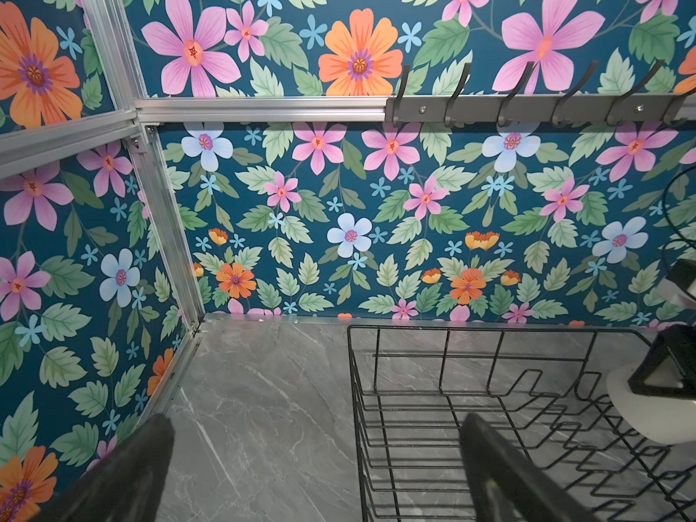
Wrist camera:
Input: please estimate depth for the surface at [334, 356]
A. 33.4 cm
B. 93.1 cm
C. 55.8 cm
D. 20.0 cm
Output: C.
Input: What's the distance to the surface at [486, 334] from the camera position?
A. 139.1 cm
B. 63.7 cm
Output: B.
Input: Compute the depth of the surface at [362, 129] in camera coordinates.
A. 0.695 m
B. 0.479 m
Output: B.
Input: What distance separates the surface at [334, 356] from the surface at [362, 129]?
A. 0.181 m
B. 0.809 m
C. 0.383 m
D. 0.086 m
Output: C.
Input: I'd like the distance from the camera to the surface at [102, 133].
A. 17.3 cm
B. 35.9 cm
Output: B.
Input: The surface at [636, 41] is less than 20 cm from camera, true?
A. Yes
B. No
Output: B.
